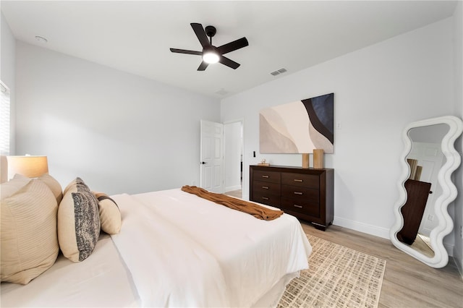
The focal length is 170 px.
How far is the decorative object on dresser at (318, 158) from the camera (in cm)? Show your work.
Edges: (318, 149), (318, 168)
Physical size ≈ 33.7 cm
Size in pixels = 168 - 149 = 19 px
Depth = focal length × physical size / size in pixels = 170 × 33.7 / 19 = 301.5 cm
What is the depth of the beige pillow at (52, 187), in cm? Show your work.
Edges: (40, 176), (60, 201)
Physical size ≈ 23.8 cm
Size in pixels = √((60 - 40)² + (201 - 176)²) = 32 px
Depth = focal length × physical size / size in pixels = 170 × 23.8 / 32 = 126.4 cm
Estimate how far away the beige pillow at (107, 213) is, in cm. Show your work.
Edges: (103, 193), (112, 234)
Physical size ≈ 31.9 cm
Size in pixels = √((112 - 103)² + (234 - 193)²) = 42 px
Depth = focal length × physical size / size in pixels = 170 × 31.9 / 42 = 129.1 cm
